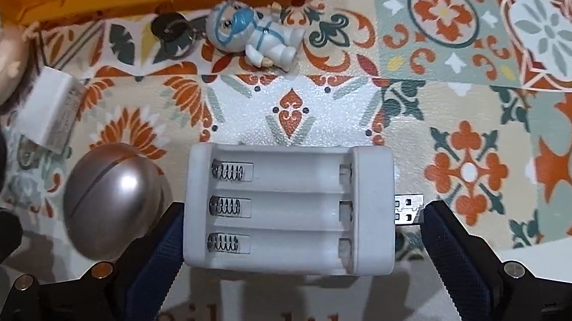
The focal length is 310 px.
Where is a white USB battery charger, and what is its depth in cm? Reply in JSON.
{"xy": [264, 210], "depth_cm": 10.7}
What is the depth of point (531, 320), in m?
0.05
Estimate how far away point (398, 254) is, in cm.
13.3
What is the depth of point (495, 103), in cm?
15.6
